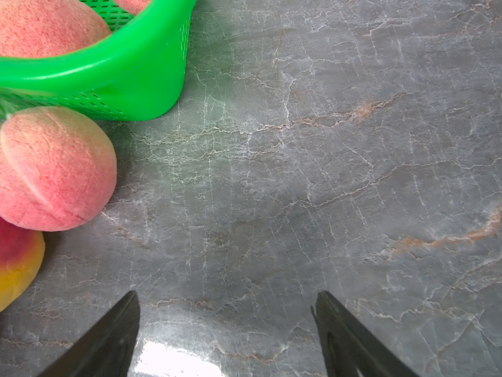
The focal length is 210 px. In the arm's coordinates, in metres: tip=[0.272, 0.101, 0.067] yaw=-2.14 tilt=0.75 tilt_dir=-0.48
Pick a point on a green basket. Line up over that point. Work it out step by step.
Green basket: pixel (89, 81)
Where the gripper would land: (231, 285)
Gap right in the picture: about -0.054 m
Gap up in the picture: about 0.085 m
Picture right, in the arm's axes = (cos(yaw), sin(yaw)) = (cos(-2.14), sin(-2.14)) = (-0.539, -0.842)
Picture up, in the arm's axes = (-sin(yaw), cos(yaw)) = (0.842, -0.539)
Move = gap right * picture right + gap up * picture up = -0.054 * (-0.539, -0.842) + 0.085 * (0.842, -0.539) = (0.101, 0.000) m
New position = tip + move = (0.272, 0.101) + (0.101, 0.000) = (0.373, 0.101) m
Length of the move = sqrt(0.101^2 + 0.000^2) = 0.101 m
Lined up before the move (within 0.02 m)? 0.101 >= 0.02, so no
